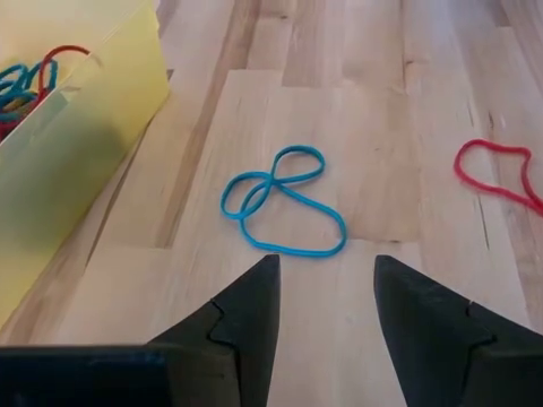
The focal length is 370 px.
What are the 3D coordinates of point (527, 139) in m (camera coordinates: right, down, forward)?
(0.158, -0.040, 0.215)

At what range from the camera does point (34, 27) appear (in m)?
0.293

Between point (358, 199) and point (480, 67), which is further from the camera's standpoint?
point (480, 67)

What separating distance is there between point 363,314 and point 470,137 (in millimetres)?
135

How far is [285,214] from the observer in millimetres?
204

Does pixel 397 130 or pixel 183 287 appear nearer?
pixel 183 287

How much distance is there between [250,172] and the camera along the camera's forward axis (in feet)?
0.726

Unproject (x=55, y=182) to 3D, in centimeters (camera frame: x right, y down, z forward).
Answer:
(-11.0, -1.1, 19.4)

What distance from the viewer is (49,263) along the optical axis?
203mm

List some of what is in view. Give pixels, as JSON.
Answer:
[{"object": "blue band", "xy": [281, 215]}]

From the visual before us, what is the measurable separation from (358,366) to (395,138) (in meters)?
0.139

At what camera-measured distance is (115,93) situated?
0.220 meters

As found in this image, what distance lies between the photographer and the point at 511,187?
7.77 inches

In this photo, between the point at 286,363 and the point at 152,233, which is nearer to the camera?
the point at 286,363

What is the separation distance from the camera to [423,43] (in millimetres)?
279

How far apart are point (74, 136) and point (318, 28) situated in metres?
0.210

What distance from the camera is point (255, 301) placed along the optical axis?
7.5 centimetres

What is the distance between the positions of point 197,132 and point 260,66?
0.260ft
